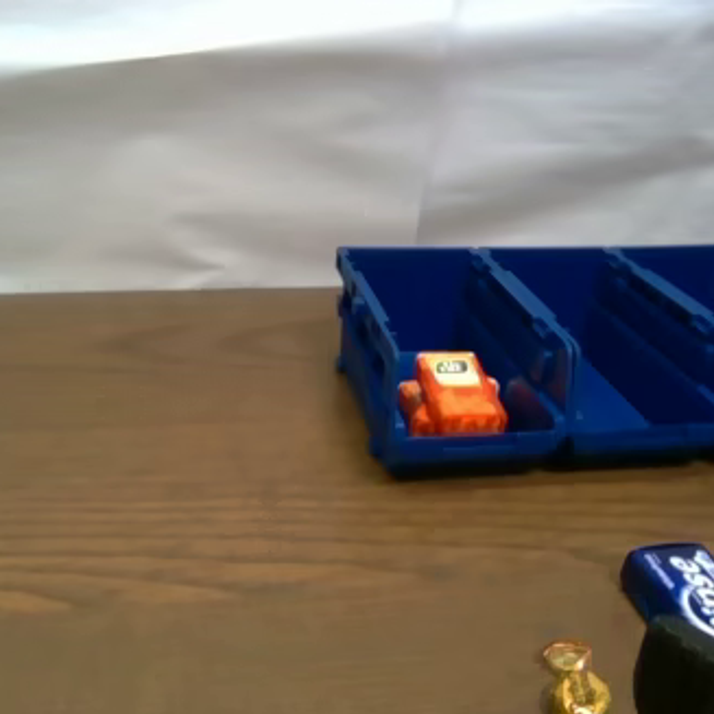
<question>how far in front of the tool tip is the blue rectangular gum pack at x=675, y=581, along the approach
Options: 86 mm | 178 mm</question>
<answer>178 mm</answer>
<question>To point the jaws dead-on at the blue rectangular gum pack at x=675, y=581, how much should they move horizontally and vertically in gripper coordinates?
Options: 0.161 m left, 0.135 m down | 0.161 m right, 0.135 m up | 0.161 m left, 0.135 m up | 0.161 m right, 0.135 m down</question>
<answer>0.161 m right, 0.135 m down</answer>
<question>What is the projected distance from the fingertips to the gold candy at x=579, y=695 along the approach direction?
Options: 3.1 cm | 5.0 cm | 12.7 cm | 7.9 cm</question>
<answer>12.7 cm</answer>
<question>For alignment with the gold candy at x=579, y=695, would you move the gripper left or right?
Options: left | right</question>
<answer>right</answer>
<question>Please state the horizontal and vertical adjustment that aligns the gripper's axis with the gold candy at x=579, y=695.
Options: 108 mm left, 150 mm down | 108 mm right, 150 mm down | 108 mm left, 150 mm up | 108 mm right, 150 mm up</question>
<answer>108 mm right, 150 mm down</answer>
